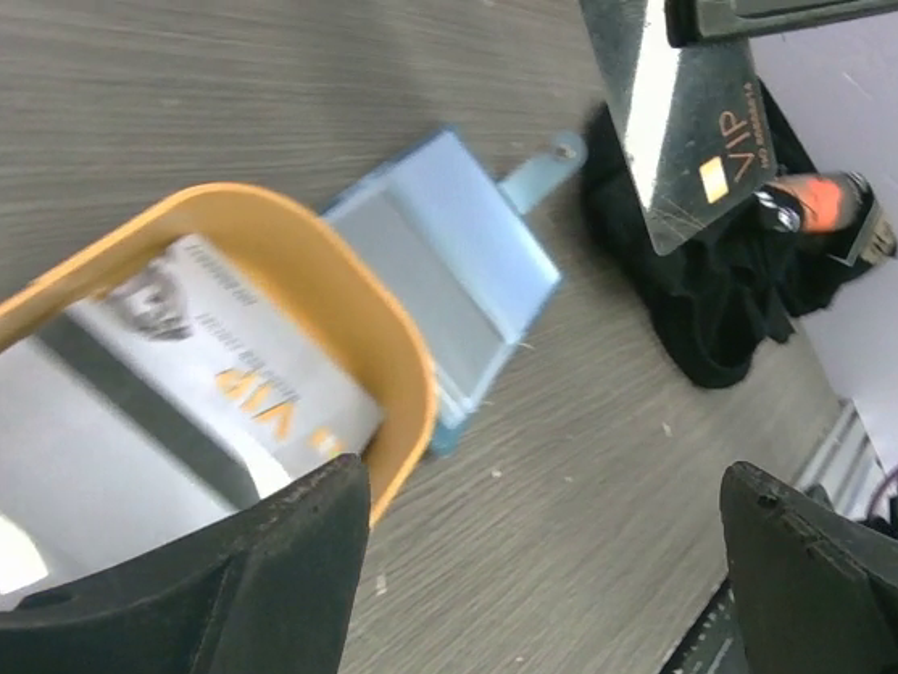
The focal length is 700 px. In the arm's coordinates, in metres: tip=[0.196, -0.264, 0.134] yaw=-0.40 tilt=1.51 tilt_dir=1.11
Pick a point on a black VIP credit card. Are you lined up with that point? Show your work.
Black VIP credit card: pixel (684, 100)
Spot straight below the gripper: (269, 596)
Gap right in the image ≈ 0.006 m
Gap up in the image ≈ 0.098 m
Image right, in the arm's axes = (cos(yaw), sin(yaw)) = (cos(-0.40), sin(-0.40)) = (0.921, -0.389)
Image up, in the arm's axes = (-sin(yaw), cos(yaw)) = (0.389, 0.921)
Move = gap right × image right + gap up × image up = 0.006 × (0.921, -0.389) + 0.098 × (0.389, 0.921) = (0.044, 0.088) m
Goal = tip + move = (0.196, -0.264) + (0.044, 0.088) = (0.240, -0.176) m
Distance to move = √(0.044² + 0.088²) = 0.098 m
Lined up (within 0.02 m)? 0.098 ≥ 0.02, so no
